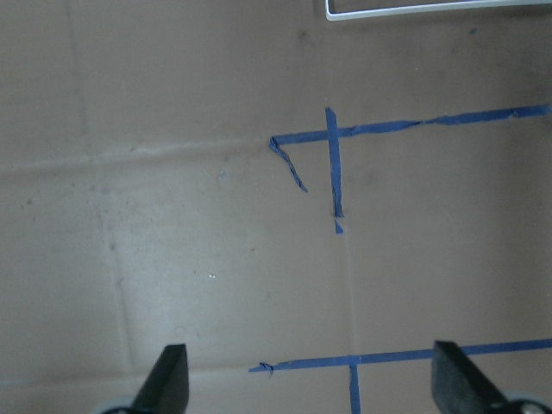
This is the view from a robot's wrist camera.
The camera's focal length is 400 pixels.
From where this photo was taken, how far away is the spot at (294, 105)?
=> The spot at (294, 105) sits about 40.4 centimetres away.
Estimate how far from the lens the spot at (282, 388) is.
=> The spot at (282, 388) sits about 44.2 centimetres away.
What's the distance to the spot at (125, 325) from the camera position?
=> It's about 44.2 centimetres away.
What's the camera's distance to the spot at (230, 367)?
=> Depth: 44.2 centimetres.
what depth is the spot at (306, 184) at
=> About 41.3 centimetres.
Does the spot at (53, 381) lie beyond 70 centimetres of the camera?
=> no
Check whether the distance from the camera to the spot at (275, 314) exceeds 30 centimetres.
=> yes
